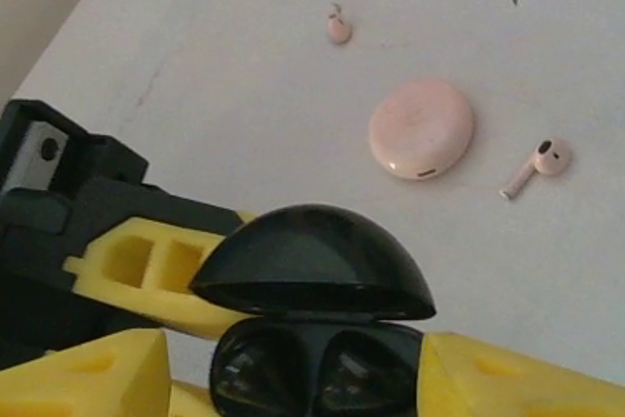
Using pixel coordinates with the origin at the top-left corner, does the tiny pale pinkish-white earbud at <552, 154> have a smaller x value than the round pink disc?
=> no
Nudge the tiny pale pinkish-white earbud at <552, 154> a little rightward in the picture: are the round pink disc and the tiny pale pinkish-white earbud at <552, 154> then closer together or further apart?
=> further apart
